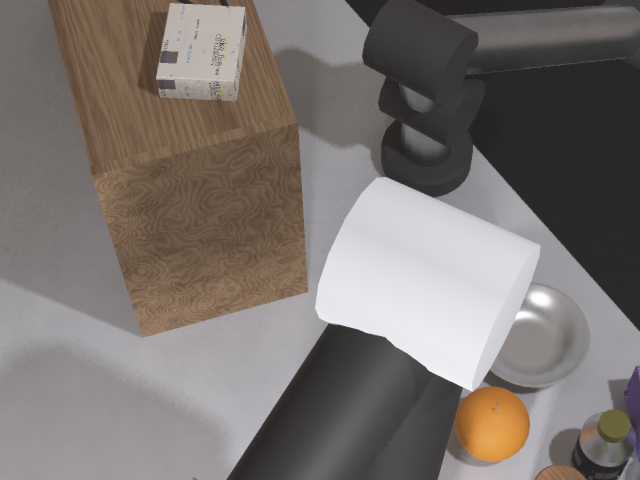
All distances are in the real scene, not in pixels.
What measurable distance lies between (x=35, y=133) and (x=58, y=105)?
48 mm

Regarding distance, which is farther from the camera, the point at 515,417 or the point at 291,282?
the point at 291,282

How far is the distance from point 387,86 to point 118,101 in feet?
1.120

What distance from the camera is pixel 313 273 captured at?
1462 millimetres

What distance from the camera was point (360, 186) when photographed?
1.521 meters

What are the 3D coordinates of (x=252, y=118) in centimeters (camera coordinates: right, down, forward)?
(-6.2, -11.1, 117.5)

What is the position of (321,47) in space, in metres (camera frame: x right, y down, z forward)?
(0.002, -0.245, 1.630)

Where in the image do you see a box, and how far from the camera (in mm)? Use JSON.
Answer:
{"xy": [202, 52], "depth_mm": 1176}

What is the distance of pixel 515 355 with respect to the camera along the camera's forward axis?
4.594ft

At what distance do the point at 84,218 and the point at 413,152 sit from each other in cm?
39.3

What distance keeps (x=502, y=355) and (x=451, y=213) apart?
23.21 inches

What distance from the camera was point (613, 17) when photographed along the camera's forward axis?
145.7 centimetres

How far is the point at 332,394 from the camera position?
86.0 cm

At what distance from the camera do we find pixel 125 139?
45.90 inches

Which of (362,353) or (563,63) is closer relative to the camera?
(362,353)

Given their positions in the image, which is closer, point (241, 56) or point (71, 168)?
point (241, 56)

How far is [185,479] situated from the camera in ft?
4.395

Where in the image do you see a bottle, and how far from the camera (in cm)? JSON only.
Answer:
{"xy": [604, 446], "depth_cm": 125.2}

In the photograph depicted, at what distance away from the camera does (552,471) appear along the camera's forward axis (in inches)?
48.72
